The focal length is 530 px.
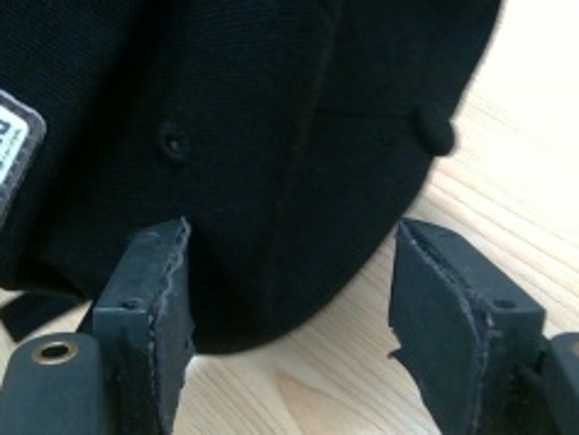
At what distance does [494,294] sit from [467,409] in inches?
0.66

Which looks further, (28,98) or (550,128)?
(550,128)

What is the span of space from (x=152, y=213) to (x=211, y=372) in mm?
104

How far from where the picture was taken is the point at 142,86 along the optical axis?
11.6 centimetres

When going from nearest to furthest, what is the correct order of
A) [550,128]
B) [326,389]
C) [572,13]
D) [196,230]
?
1. [196,230]
2. [326,389]
3. [550,128]
4. [572,13]

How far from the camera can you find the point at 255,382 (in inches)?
7.52

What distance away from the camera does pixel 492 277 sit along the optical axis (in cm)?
8.2

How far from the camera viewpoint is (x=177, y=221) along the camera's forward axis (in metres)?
0.111

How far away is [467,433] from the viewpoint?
0.257ft

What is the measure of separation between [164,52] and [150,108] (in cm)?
1.3

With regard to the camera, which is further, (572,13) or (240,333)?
(572,13)

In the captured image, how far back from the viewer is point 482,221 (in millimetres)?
242

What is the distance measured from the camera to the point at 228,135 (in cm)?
11.5

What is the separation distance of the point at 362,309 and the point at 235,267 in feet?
0.365

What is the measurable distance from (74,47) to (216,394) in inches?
5.03

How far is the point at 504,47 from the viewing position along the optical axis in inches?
13.80

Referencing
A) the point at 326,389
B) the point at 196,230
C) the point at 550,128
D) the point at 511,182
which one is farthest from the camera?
the point at 550,128

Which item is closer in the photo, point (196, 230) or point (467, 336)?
point (467, 336)

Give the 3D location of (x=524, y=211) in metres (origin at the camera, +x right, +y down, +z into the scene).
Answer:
(0.104, -0.003, 0.246)

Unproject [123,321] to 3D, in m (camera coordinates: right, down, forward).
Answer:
(-0.022, 0.014, 0.068)

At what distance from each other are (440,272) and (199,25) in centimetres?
6.9

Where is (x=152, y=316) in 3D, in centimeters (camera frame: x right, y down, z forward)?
(-1.8, 1.3, 7.0)

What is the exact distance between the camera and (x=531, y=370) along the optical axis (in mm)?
74
